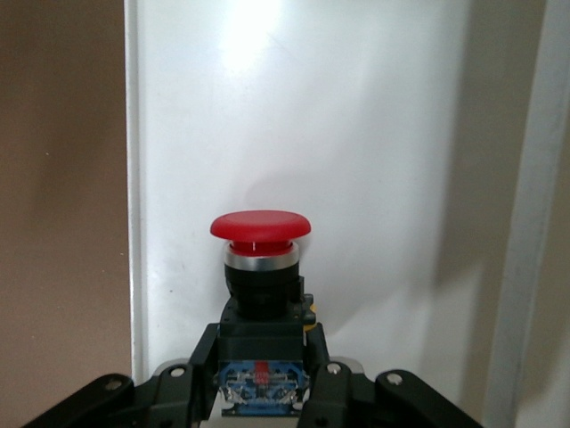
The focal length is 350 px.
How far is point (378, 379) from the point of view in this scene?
109 millimetres

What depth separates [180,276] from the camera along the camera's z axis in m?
0.179

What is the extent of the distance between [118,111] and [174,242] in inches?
7.28

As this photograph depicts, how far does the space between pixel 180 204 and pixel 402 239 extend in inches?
4.56

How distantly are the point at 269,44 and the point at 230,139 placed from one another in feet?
0.159

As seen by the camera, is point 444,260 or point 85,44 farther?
point 85,44

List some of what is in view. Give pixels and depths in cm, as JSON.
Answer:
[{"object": "red button", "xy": [260, 227], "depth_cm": 12.9}]

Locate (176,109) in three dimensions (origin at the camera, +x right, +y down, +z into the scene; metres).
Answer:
(-0.053, -0.051, 0.166)

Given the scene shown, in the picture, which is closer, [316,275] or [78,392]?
[78,392]

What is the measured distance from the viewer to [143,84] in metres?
0.164

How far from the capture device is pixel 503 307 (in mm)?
190

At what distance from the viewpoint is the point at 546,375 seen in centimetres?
18.7

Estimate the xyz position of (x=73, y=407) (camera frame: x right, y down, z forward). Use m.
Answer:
(-0.061, 0.055, 0.098)

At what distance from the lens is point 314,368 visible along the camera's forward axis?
0.123 meters

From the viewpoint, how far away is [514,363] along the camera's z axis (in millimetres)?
187

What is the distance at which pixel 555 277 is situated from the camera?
175 millimetres

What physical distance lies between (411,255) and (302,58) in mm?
114

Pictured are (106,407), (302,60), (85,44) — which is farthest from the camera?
(85,44)
